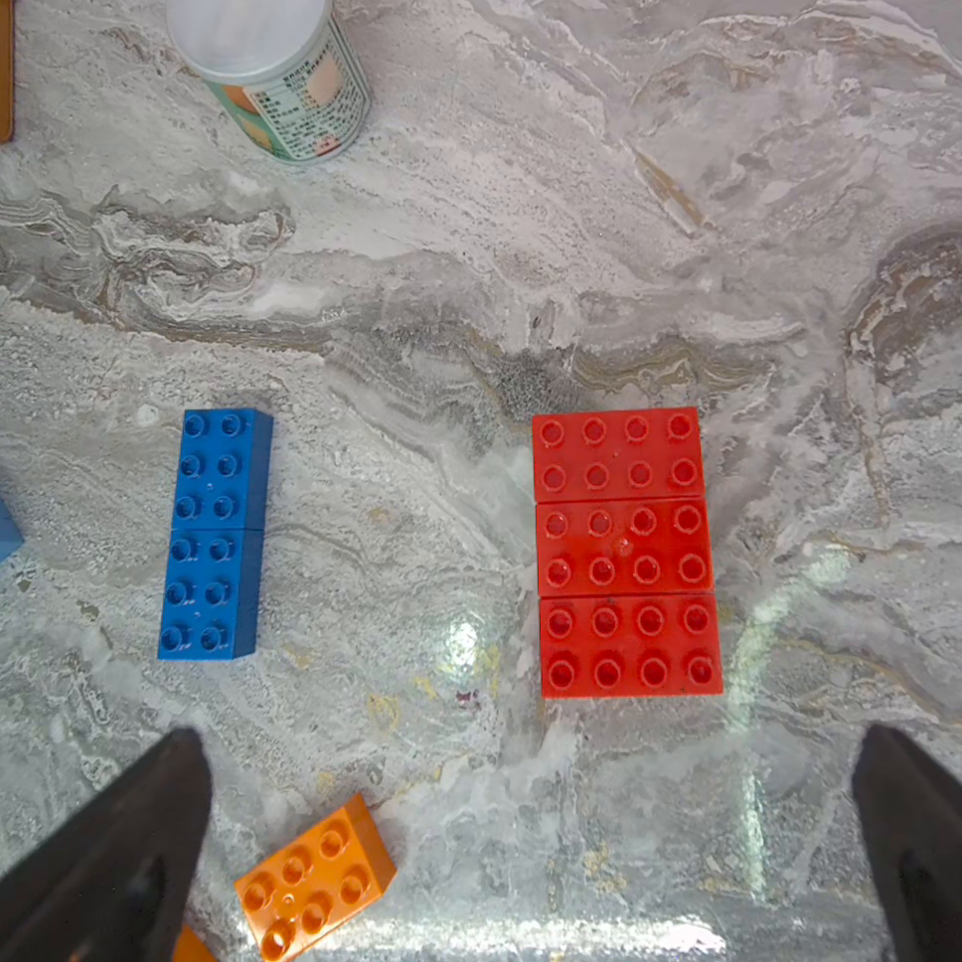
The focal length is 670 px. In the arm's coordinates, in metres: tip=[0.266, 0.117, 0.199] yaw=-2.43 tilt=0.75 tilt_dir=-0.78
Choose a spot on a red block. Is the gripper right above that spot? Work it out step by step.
Red block: at (614, 645)
Where the gripper would land: (561, 669)
Offset right in the image ≈ 0.019 m
Offset up in the image ≈ 0.007 m
Image right, in the arm's axes = (cos(yaw), sin(yaw)) = (cos(-2.43), sin(-2.43)) = (-0.757, -0.653)
Image up, in the arm's axes = (-sin(yaw), cos(yaw)) = (0.653, -0.757)
Move = offset right × image right + offset up × image up = 0.019 × (-0.757, -0.653) + 0.007 × (0.653, -0.757) = (-0.010, -0.018) m
Goal = tip + move = (0.266, 0.117) + (-0.010, -0.018) = (0.256, 0.099) m
Distance to move = √((-0.010)² + (-0.018)²) = 0.021 m
Lined up (within 0.02 m)? 0.021 ≥ 0.02, so no
